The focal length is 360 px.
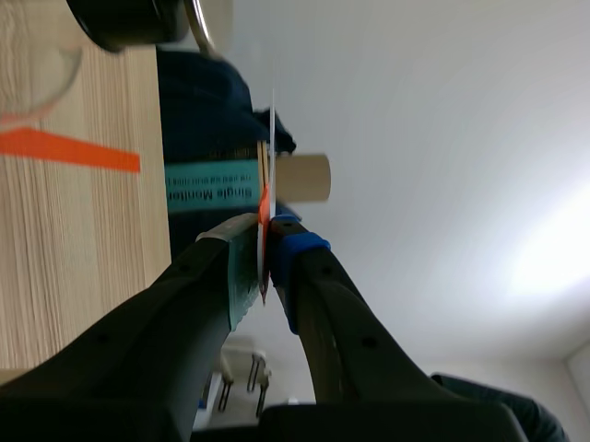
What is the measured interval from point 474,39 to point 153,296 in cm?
94.8

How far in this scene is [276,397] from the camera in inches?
89.77

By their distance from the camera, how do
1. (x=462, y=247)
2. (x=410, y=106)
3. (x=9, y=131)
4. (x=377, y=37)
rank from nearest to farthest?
(x=9, y=131), (x=377, y=37), (x=410, y=106), (x=462, y=247)

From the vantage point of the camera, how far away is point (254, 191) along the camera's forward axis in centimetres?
52.0

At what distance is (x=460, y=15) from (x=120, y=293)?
2.788 feet

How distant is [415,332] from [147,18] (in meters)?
2.06

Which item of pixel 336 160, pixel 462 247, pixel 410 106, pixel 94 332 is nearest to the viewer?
pixel 94 332

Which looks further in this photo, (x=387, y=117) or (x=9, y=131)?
(x=387, y=117)

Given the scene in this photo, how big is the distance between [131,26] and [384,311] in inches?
70.64

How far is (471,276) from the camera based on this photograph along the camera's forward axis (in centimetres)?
151.2

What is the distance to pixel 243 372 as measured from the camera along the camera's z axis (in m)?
2.15

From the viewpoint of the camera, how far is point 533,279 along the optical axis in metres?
1.51

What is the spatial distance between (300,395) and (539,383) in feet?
4.72

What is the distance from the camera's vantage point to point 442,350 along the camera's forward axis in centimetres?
209.1

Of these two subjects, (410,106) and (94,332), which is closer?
(94,332)

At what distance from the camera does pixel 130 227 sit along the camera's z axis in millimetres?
346

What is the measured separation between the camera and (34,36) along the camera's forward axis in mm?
236

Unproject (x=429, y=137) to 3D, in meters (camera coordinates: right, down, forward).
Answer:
(0.357, -0.227, 1.001)

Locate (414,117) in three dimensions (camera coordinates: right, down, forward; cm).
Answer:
(30.2, -27.1, 95.6)

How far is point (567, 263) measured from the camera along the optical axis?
1420 mm

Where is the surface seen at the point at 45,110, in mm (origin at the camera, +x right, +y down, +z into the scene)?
(-174, -74, 243)

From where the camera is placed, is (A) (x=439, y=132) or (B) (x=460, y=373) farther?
(B) (x=460, y=373)

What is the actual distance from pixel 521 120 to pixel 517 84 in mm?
112
